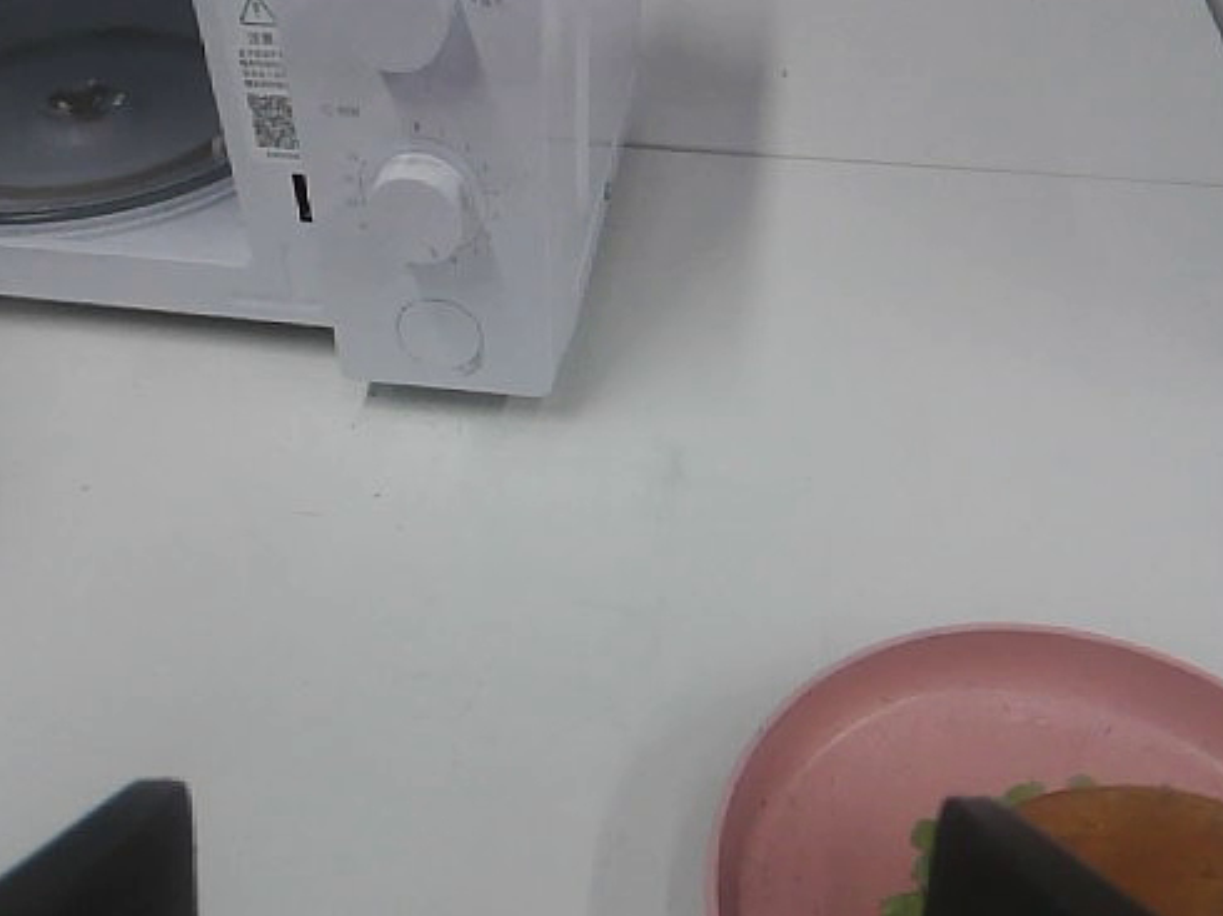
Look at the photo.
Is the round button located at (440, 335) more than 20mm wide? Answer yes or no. yes
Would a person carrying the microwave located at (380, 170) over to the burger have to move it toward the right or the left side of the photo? right
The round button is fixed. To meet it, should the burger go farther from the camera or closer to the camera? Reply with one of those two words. farther
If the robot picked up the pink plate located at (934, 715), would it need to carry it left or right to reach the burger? right
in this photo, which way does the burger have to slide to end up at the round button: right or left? left
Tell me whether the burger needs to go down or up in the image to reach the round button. up
